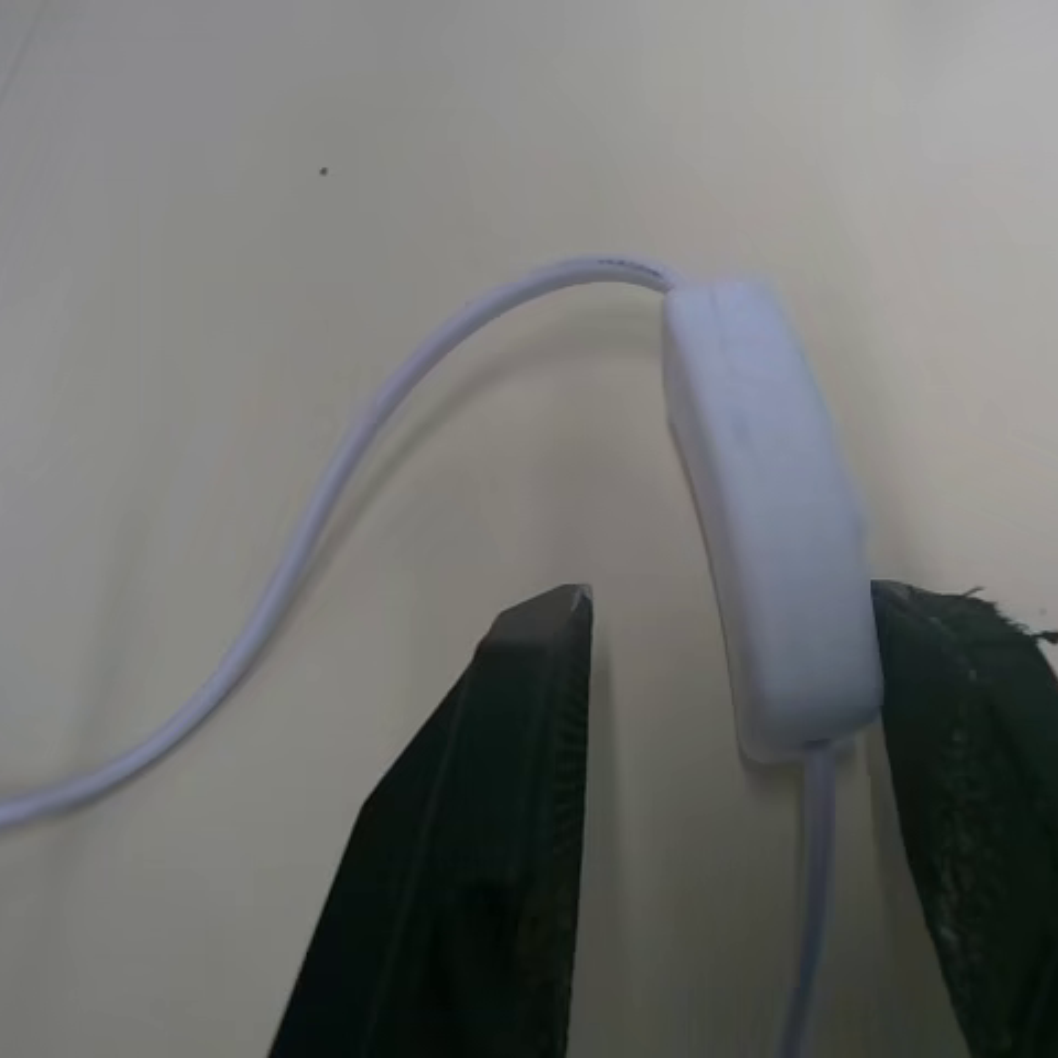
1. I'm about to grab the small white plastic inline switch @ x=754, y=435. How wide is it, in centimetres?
From the image, the width of the small white plastic inline switch @ x=754, y=435 is estimated at 1.7 cm.
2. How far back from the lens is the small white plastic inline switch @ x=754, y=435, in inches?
The distance from the camera to the small white plastic inline switch @ x=754, y=435 is 3.7 in.
